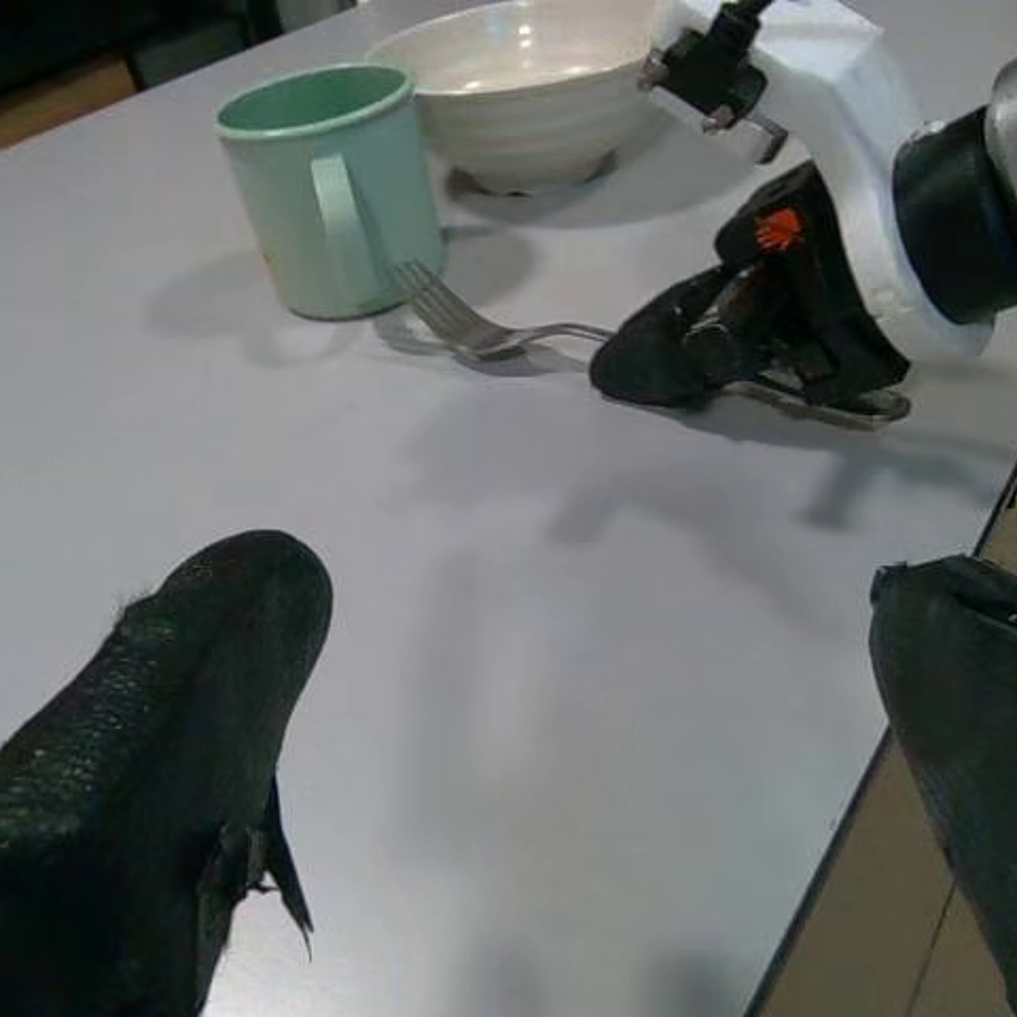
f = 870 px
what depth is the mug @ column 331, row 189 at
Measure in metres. 0.311m.
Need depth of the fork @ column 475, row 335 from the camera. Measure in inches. 13.2in.
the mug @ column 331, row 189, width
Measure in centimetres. 7.3cm.
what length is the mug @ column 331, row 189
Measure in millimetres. 110mm.
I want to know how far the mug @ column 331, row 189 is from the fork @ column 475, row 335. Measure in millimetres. 74mm.
